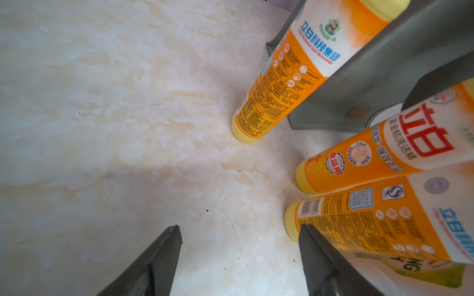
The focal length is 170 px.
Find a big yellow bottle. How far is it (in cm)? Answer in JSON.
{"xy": [336, 26], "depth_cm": 10.8}
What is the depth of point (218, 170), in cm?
21.5
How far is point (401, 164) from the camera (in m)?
0.150
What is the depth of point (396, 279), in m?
0.141
